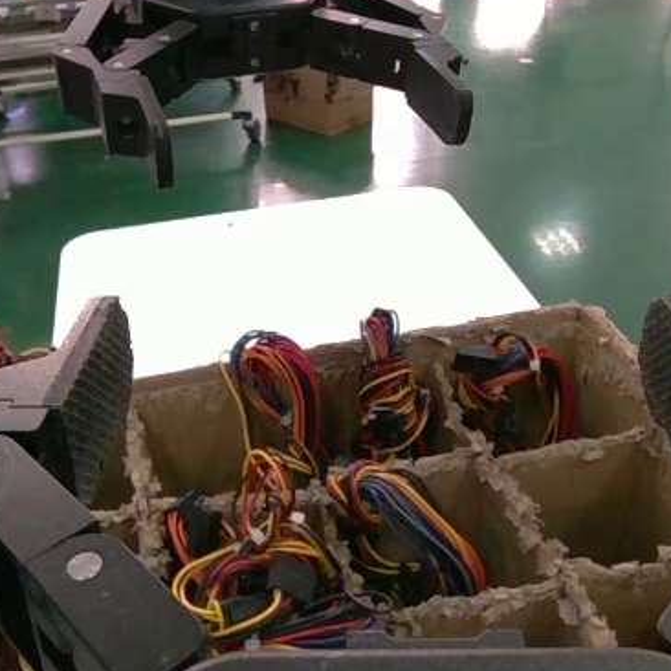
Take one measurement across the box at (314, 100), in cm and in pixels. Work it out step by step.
Real size ≈ 47.9 cm
Opposite edges: (264, 88), (370, 115)
Size in the image = √((370 − 264)² + (115 − 88)²) = 109 px
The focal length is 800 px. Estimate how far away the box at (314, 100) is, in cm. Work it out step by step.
Distance = focal length × real size ÷ size in the image = 800 × 47.9 ÷ 109 = 351.6 cm
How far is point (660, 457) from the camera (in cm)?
42.4
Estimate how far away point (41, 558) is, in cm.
8.3
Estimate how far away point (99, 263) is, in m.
1.090
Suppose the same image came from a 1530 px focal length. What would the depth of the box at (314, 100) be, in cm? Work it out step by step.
Distance = focal length × real size ÷ size in the image = 1530 × 47.9 ÷ 109 = 672.4 cm
